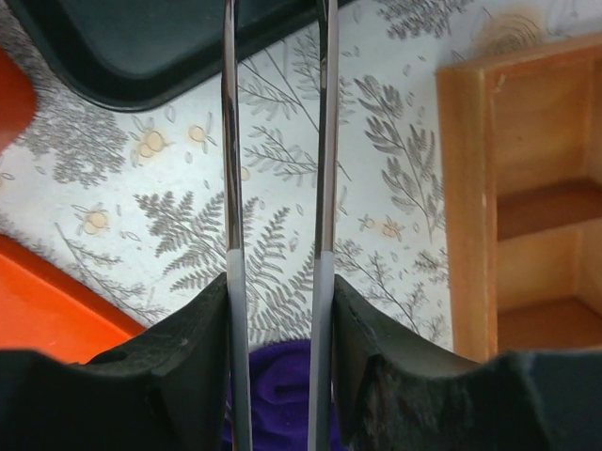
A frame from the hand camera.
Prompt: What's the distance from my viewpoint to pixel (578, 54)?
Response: 0.183 m

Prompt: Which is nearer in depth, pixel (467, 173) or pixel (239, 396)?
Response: pixel (239, 396)

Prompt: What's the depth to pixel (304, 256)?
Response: 0.258 m

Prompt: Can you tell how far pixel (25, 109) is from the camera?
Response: 0.199 m

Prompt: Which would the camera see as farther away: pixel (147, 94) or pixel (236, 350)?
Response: pixel (147, 94)

